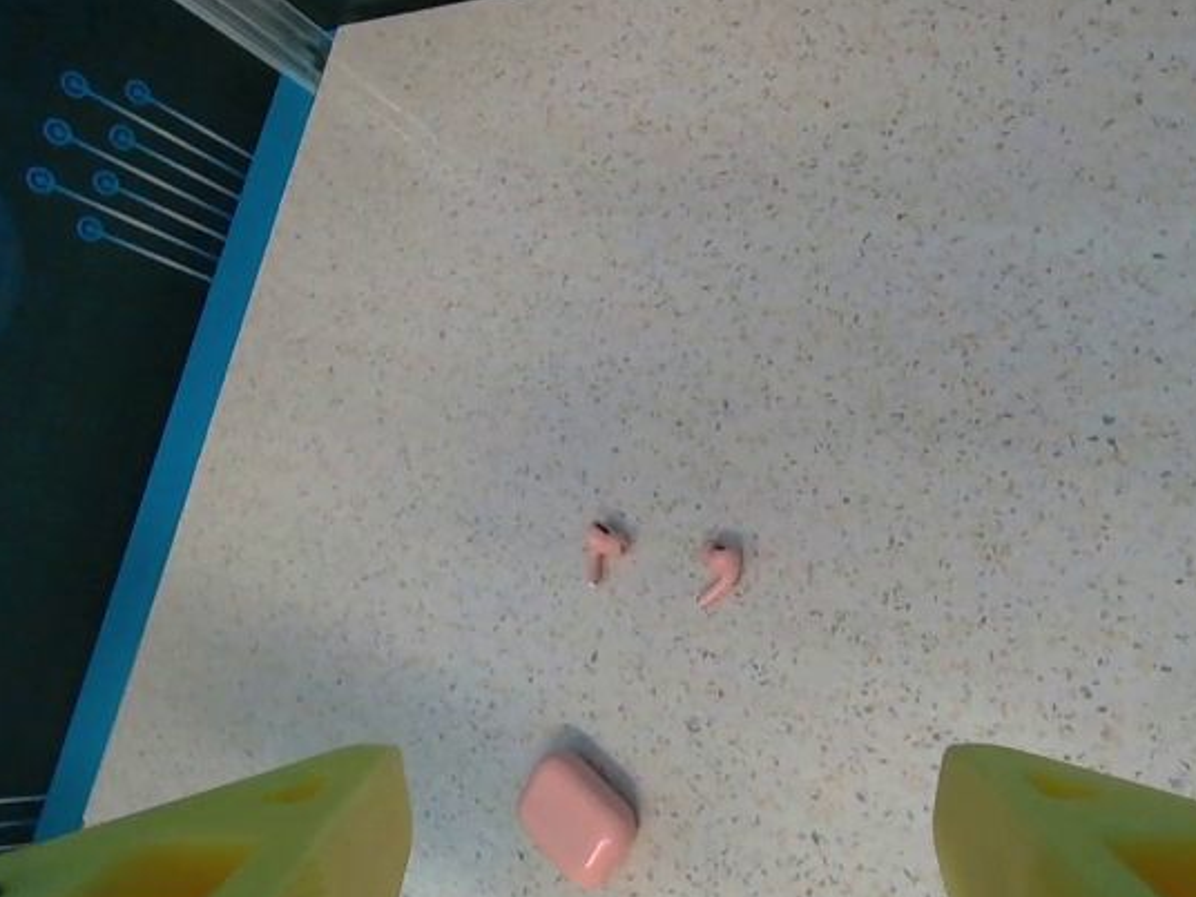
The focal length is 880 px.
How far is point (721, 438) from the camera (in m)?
0.431
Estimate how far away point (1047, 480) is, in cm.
34.9
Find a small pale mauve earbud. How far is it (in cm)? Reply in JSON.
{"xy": [721, 558], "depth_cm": 40.0}
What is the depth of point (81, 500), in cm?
66.5
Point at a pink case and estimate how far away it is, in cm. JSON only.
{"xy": [576, 820], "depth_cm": 39.9}
